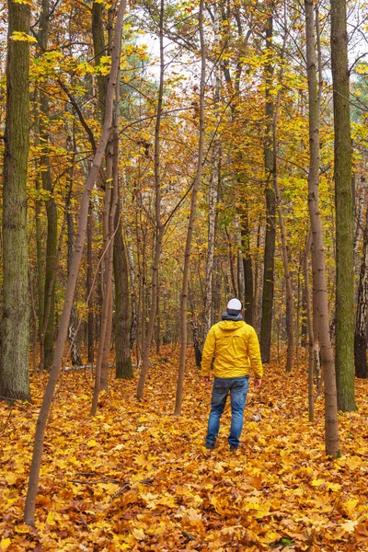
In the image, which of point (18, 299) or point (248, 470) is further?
point (18, 299)

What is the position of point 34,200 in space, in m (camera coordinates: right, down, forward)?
(-4.65, -2.36, 14.49)

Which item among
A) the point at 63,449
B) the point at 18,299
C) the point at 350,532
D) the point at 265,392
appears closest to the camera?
the point at 350,532

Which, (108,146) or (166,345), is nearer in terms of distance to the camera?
(108,146)

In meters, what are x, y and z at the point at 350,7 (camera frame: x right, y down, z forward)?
(3.71, -5.99, 10.41)

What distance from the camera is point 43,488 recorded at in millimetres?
4512

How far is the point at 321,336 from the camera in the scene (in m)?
5.37

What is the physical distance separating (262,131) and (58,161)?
22.8 feet

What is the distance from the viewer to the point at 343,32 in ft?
29.2

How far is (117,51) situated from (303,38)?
8.16 m

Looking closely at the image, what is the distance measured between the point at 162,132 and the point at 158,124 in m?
5.56

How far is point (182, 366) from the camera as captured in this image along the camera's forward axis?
8.15 meters

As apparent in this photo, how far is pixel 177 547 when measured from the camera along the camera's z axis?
144 inches

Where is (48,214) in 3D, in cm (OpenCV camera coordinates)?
(-416, -187, 1426)

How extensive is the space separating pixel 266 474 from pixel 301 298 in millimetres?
20512

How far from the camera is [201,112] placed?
7914 millimetres

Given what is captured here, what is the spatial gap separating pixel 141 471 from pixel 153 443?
1.15 meters

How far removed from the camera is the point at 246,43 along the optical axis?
13586 millimetres

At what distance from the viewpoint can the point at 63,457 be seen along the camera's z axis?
18.3ft

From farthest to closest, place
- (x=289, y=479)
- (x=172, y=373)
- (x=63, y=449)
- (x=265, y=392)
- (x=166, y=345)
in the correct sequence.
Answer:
(x=166, y=345) > (x=172, y=373) > (x=265, y=392) > (x=63, y=449) > (x=289, y=479)

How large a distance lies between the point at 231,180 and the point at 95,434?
12712 mm

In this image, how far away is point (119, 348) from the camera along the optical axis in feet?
40.8

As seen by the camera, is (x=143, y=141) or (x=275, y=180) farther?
(x=275, y=180)
